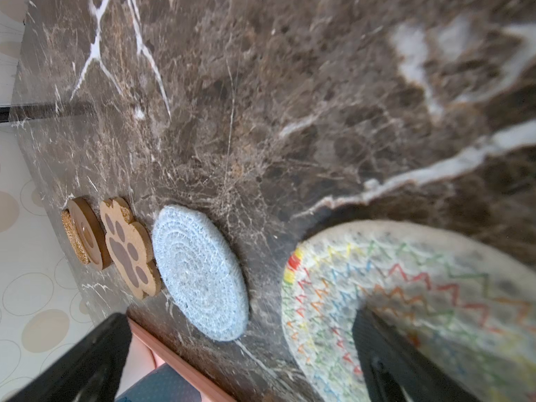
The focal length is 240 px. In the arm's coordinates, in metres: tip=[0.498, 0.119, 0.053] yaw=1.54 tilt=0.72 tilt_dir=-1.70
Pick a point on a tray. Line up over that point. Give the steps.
Tray: at (175, 357)
Where the gripper would land: (281, 279)
Gap right in the image ~ -0.124 m
Gap up in the image ~ -0.181 m
Image right, in the arm's axes = (cos(yaw), sin(yaw)) = (cos(1.54), sin(1.54)) = (0.031, 1.000)
Image up, in the arm's axes = (-sin(yaw), cos(yaw)) = (-1.000, 0.031)
Move = gap right * image right + gap up * image up = -0.124 * (0.031, 1.000) + (-0.181) * (-1.000, 0.031) = (0.177, -0.130) m
New position = tip + move = (0.498, 0.119) + (0.177, -0.130) = (0.675, -0.011) m
Distance to move = sqrt(0.177**2 + (-0.130)**2) = 0.220 m
Lined up to begin with (within 0.02 m)? 0.220 >= 0.02, so no
